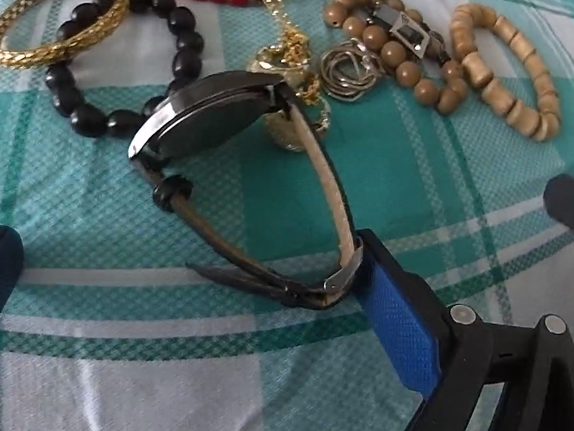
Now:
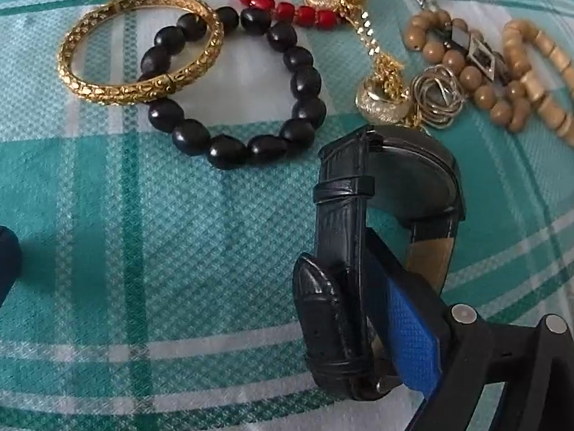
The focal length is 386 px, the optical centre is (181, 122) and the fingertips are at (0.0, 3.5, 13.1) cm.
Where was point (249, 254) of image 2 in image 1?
[107, 199]
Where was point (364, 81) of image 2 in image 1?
[259, 51]
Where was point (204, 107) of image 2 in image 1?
[102, 73]
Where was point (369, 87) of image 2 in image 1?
[263, 57]
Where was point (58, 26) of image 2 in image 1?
[0, 4]
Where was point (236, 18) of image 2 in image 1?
out of view
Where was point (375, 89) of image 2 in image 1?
[270, 60]
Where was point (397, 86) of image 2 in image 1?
[299, 57]
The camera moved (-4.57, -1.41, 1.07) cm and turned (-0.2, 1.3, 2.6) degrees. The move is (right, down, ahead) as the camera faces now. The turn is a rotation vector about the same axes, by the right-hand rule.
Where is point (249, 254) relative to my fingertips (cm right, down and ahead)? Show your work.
Match in image 1: (107, 199)
Lens distortion: small
With the camera's turn undone = (107, 199) rotated by (0.2, -1.3, -2.6) degrees = (101, 201)
Disparity in x = 101 - 249 = -148 px
Pixels from centre = 101 - 181 = -80 px
Depth = (focal length * move right - pixels from centre * move ahead) / disparity = (386 * (-4.57) - (-80) * 1.07) / (-148) = (-1764.02 - (-85.6)) / (-148) = -1678.42 / (-148) = 11.3 cm
Right of the camera: about 2.1 cm
Down from the camera: about 4.1 cm
Offset = (right, down, depth) - fingertips = (2.1, 4.1, 11.3) - (0.0, 3.5, 13.1) = (2.1, 0.6, -1.8) cm
Between the fingers? maybe
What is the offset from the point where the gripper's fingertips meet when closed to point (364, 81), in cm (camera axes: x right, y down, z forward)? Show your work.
Match in image 1: (259, 51)
Lens distortion: too large to triangulate
Depth: about 13.8 cm
Right of the camera: about 7.2 cm
Down from the camera: about -1.6 cm
Offset = (right, down, depth) - fingertips = (7.2, -1.6, 13.8) - (0.0, 3.5, 13.1) = (7.2, -5.1, 0.7) cm
Between the fingers? no
